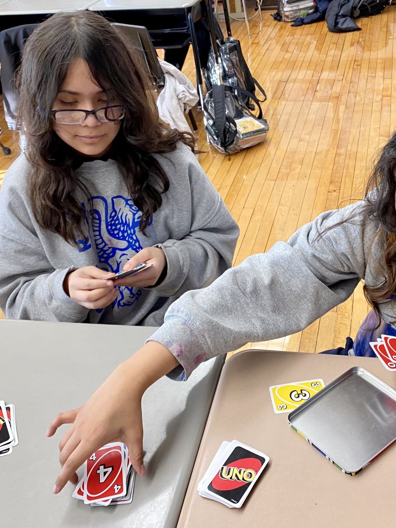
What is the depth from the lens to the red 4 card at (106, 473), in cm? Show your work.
Edges: (107, 444), (107, 500)
Physical span across the view ≈ 8.2 cm
Apparent span = 500 − 444 = 56 px
Focal length ≈ 540 px
Depth = focal length × physical span ÷ apparent span = 540 × 8.2 ÷ 56 = 79.1 cm
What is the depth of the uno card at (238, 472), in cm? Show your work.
Edges: (254, 450), (223, 498)
Physical span across the view ≈ 7.8 cm
Apparent span = √((254 − 223)² + (498 − 450)²) = 57 px
Depth = focal length × physical span ÷ apparent span = 540 × 7.8 ÷ 57 = 73.9 cm
